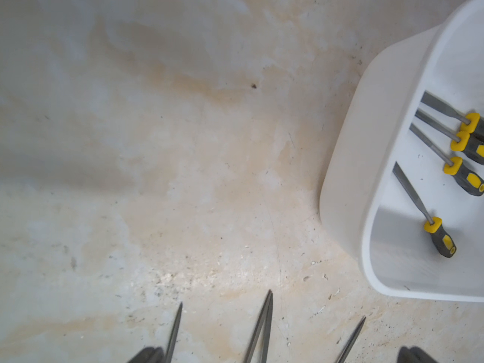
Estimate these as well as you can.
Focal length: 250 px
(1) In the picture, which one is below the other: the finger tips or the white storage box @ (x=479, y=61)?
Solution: The finger tips appear below the white storage box @ (x=479, y=61) in the picture.
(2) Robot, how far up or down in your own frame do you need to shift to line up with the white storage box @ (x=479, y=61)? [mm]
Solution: Offset is 95 millimetres up.
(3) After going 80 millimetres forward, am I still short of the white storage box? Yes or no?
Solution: Yes
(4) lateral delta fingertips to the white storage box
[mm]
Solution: For the white storage box: 141 millimetres to the right.
